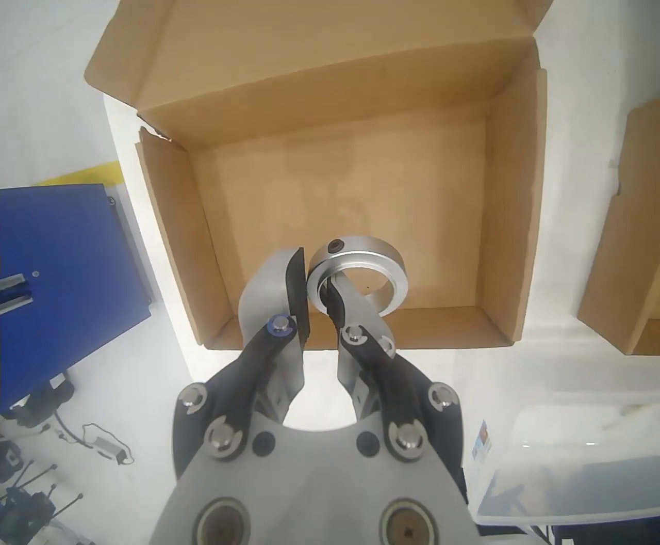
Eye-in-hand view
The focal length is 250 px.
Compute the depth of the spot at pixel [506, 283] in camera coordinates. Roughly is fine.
8 inches
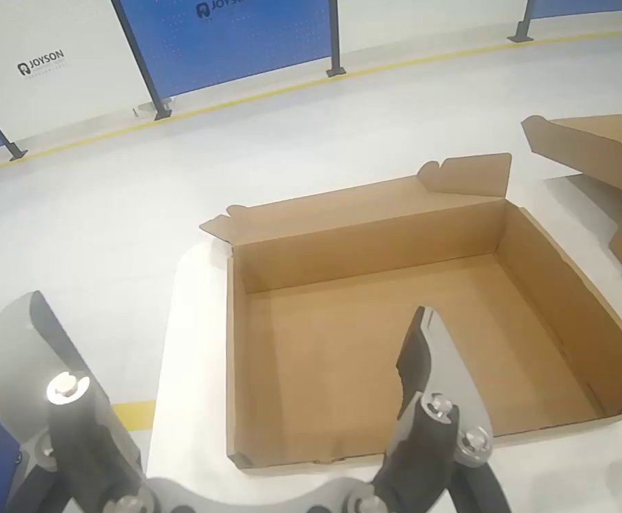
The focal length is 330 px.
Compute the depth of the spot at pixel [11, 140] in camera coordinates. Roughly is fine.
108 inches
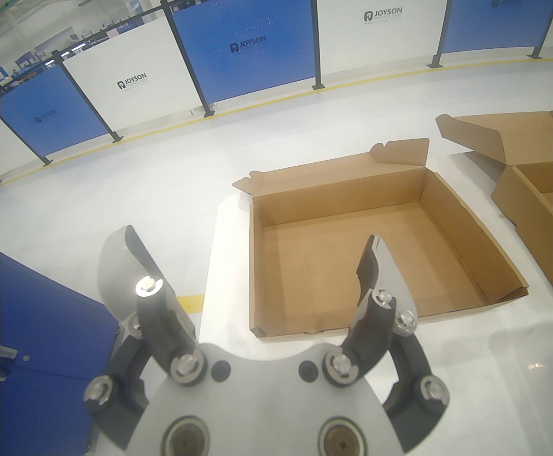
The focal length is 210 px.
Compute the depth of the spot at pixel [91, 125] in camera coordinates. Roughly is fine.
114 inches
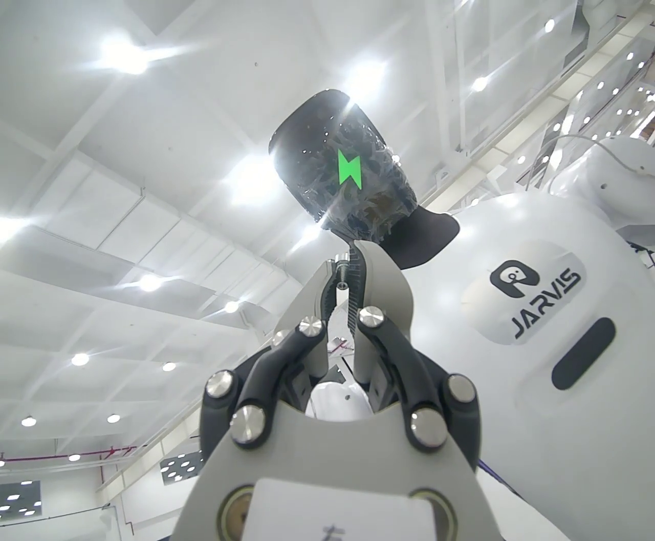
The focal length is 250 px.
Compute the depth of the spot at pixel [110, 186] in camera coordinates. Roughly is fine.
136 inches
